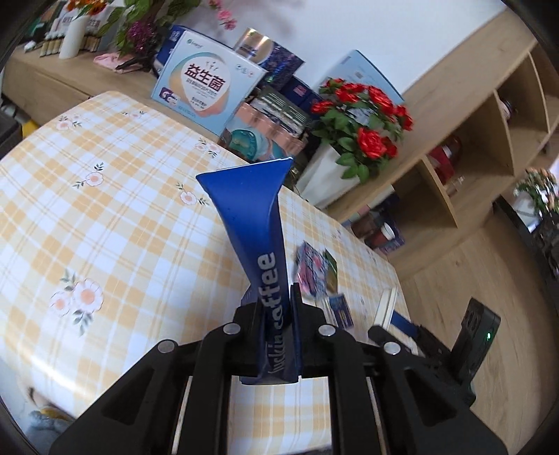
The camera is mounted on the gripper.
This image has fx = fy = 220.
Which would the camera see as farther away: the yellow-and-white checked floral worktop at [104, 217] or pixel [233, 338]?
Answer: yellow-and-white checked floral worktop at [104, 217]
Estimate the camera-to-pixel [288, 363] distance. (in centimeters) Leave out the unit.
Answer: 10.8
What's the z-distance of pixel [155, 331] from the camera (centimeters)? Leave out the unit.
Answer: 19.4
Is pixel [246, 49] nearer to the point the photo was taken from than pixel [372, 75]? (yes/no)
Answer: Yes
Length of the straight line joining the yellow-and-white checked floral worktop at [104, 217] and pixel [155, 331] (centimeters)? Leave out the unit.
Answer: 16.3
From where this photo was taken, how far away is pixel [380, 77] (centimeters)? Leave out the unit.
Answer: 55.9
